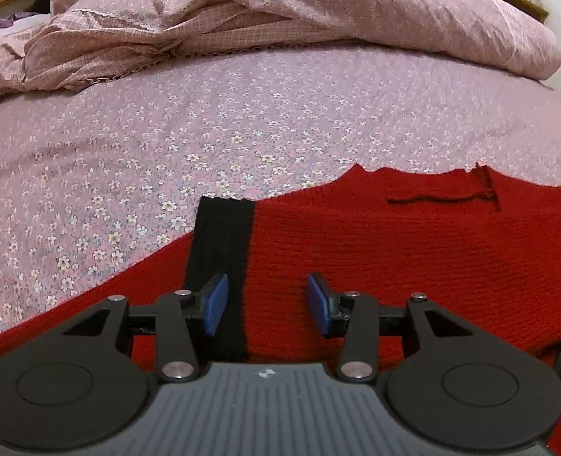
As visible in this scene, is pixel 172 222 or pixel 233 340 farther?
pixel 172 222

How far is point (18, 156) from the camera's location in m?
0.281

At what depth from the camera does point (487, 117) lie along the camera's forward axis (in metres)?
0.354

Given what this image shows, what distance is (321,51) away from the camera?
481mm

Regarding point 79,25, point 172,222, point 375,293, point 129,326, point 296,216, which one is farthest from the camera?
point 79,25

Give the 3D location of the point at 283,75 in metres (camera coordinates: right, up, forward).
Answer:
(0.005, 0.221, 0.402)

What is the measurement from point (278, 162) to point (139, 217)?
13.1 centimetres

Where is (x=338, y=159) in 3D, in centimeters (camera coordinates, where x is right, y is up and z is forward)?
(5.5, 6.4, 27.7)

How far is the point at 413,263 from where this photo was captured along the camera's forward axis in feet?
0.579

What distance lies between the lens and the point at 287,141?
294 millimetres

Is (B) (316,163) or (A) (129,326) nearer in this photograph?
(A) (129,326)

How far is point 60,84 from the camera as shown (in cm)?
39.3

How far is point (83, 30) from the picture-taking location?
35.0 centimetres

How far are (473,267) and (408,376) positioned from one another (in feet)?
0.509

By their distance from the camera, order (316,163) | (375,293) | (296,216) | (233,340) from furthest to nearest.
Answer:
1. (316,163)
2. (296,216)
3. (375,293)
4. (233,340)

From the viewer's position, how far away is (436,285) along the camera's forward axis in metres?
0.167

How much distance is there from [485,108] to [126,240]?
51.8cm

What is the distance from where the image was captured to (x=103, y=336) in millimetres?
69

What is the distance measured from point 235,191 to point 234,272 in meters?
0.094

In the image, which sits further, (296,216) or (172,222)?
(172,222)

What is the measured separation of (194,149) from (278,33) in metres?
0.325

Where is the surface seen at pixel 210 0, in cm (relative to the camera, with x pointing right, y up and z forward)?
(-11.1, 36.8, 38.0)

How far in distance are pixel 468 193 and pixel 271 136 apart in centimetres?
20.1
